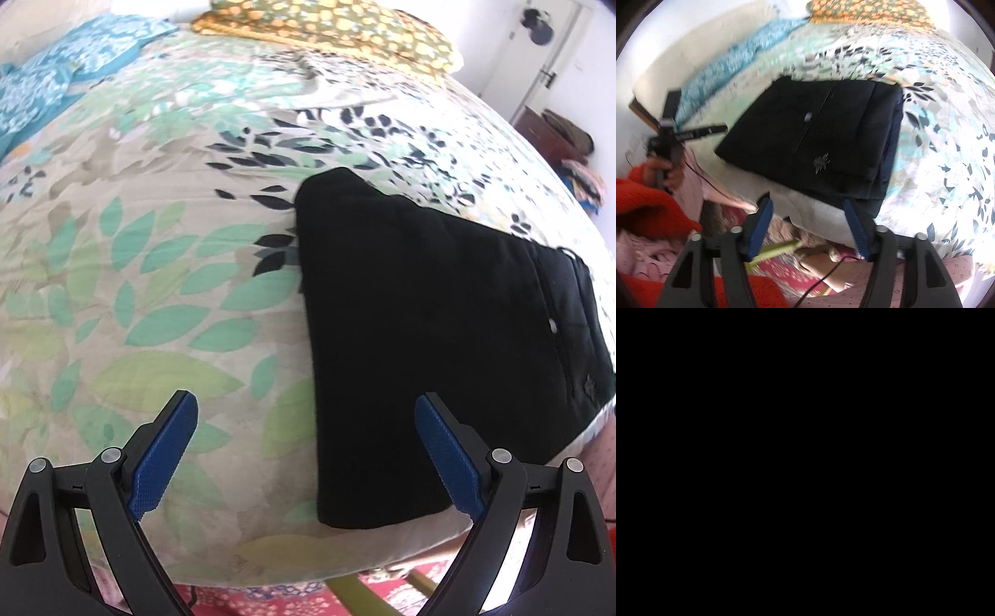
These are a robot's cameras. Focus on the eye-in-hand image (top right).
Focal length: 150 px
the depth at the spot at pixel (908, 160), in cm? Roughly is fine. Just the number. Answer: 17
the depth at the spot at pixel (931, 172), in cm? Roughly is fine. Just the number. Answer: 15
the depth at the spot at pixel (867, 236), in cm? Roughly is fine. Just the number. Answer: 7
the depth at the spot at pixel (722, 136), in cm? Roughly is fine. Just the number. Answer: 35
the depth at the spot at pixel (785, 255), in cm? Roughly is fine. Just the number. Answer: 57
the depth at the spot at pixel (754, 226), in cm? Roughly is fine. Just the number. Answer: 8
